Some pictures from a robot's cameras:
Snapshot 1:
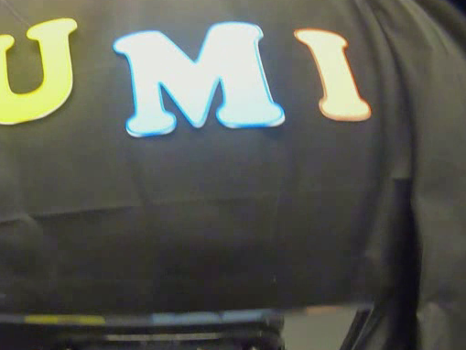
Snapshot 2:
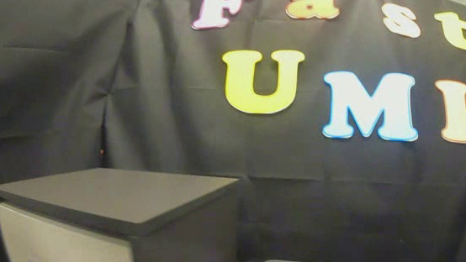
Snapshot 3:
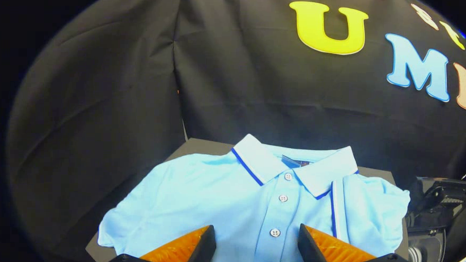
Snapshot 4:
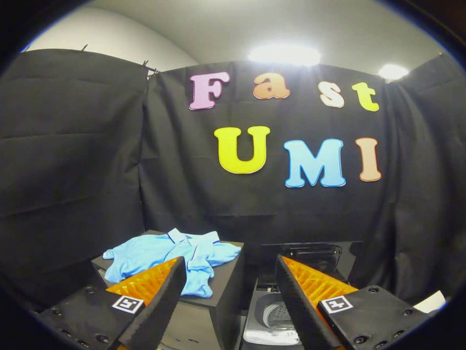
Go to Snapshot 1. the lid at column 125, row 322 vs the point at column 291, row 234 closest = The lid at column 125, row 322
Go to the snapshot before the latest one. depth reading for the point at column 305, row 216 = 5.4 inches
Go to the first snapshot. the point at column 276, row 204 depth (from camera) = 28.3 inches
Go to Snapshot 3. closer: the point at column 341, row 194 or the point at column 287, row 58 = The point at column 341, row 194
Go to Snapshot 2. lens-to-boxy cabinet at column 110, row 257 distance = 9.5 inches
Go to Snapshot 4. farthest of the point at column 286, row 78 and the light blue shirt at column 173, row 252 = The point at column 286, row 78
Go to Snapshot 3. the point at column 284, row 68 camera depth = 24.0 inches
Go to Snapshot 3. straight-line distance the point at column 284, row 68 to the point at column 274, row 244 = 26.0 inches
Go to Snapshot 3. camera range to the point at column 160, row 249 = 3.2 inches
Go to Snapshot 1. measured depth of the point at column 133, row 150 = 25.5 inches
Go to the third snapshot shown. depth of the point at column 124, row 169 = 20.8 inches
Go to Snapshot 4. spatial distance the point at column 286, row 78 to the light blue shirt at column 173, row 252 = 48.9 inches
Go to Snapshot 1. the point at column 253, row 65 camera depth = 27.0 inches
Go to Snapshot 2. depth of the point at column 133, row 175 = 21.0 inches
